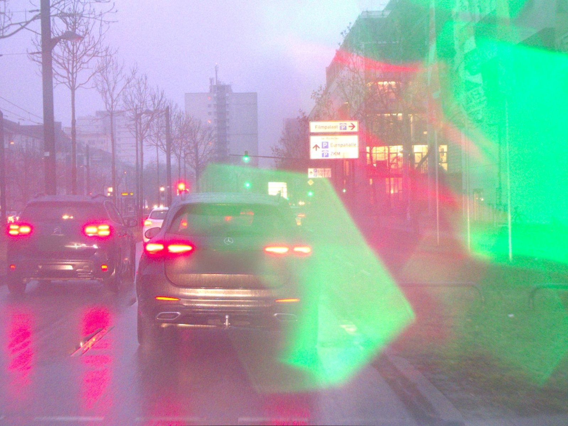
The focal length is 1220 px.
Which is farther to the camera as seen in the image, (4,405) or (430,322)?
(430,322)

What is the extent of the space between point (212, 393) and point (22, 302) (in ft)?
27.7

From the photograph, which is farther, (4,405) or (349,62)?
(349,62)

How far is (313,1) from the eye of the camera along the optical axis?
48536mm

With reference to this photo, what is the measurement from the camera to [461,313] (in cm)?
1556

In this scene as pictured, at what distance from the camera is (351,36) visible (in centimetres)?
4869

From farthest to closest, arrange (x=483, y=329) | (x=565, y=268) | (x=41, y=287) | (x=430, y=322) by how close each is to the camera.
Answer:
(x=565, y=268) → (x=41, y=287) → (x=430, y=322) → (x=483, y=329)

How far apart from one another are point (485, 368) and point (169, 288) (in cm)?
303

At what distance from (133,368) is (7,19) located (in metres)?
18.9

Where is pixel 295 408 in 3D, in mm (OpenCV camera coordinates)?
(104, 1824, 11456)

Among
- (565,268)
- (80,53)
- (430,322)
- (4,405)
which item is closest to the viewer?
(4,405)

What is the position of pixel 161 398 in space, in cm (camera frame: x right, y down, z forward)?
(-115, 173, 1141)

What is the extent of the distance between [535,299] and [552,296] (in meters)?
0.65

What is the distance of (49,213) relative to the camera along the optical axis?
1922 centimetres

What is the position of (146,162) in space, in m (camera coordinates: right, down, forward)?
(-1.30, -0.47, 11.45)

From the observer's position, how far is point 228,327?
11508 mm

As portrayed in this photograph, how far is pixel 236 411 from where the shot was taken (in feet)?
37.5

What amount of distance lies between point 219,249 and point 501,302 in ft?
19.6

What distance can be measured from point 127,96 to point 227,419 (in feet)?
146

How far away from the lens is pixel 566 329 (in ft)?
44.3

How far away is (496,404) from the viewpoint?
901cm

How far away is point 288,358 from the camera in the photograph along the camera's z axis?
11.5 meters

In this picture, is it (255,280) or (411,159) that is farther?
(411,159)
